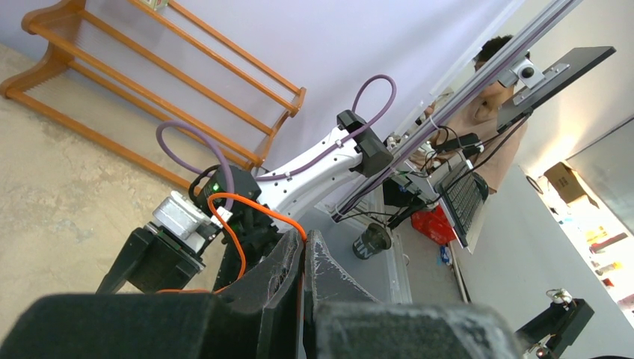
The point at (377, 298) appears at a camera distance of 904 mm.
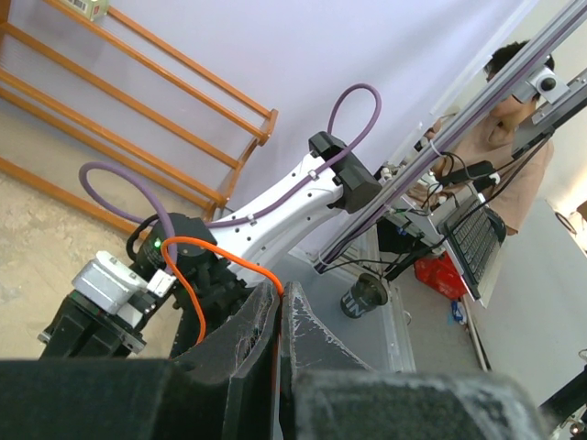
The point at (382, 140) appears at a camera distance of 889 mm.
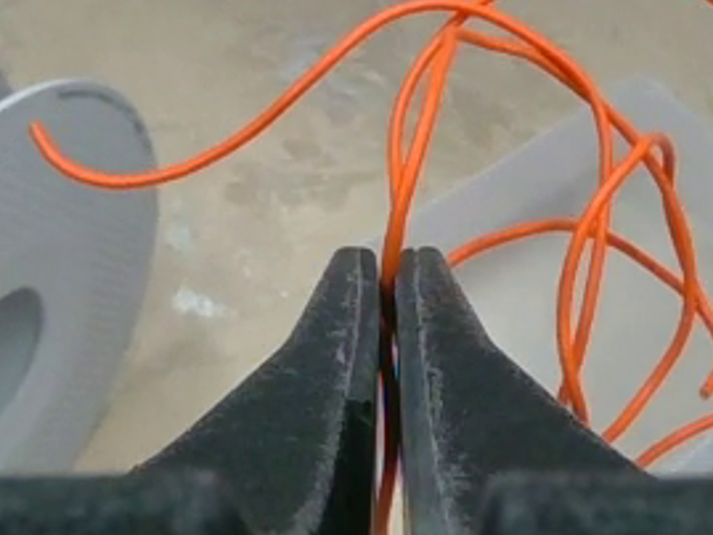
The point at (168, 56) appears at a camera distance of 595 mm.
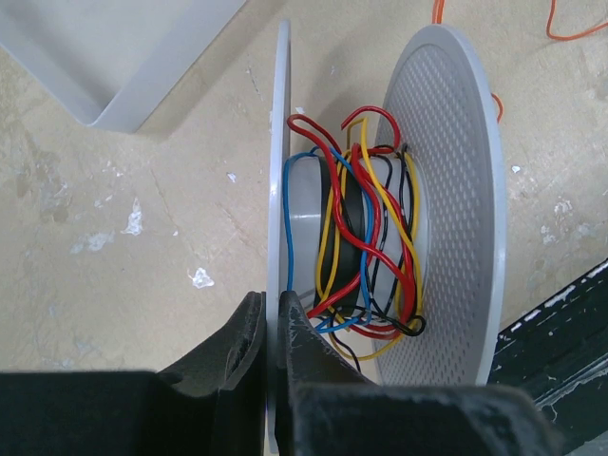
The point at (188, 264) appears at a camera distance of 325 mm.
